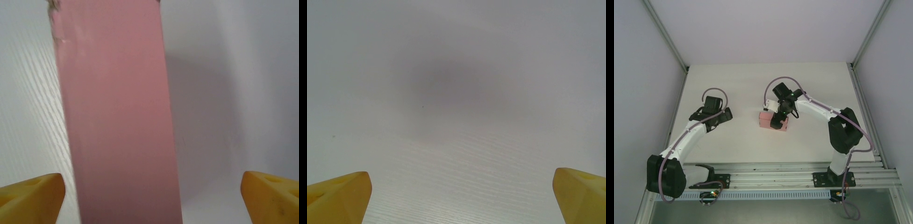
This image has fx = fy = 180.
**Let me know the depth of the point at (175, 41). (Unit: centimetres) Just the number.**
16.1

**Which one is closer to the lens, the box at (117, 117) or the point at (178, 128), in this image?**
box at (117, 117)

**From the camera's point of view, is the point at (124, 98) more than 10cm away?**
No

**Work out how far the point at (174, 214) is from the camera's viewpoint. (Unit: centimetres) Just the number.**
6.7

**how far away is the point at (214, 127) from the camera in this shot
(Unit: centimetres) Just the number.**
16.7

**The point at (209, 204) closer than 23cm to the lens?**
Yes

**How far is the point at (124, 98) to the box at (117, 117)? (Unit: centimetres) Just the number.**
0.7

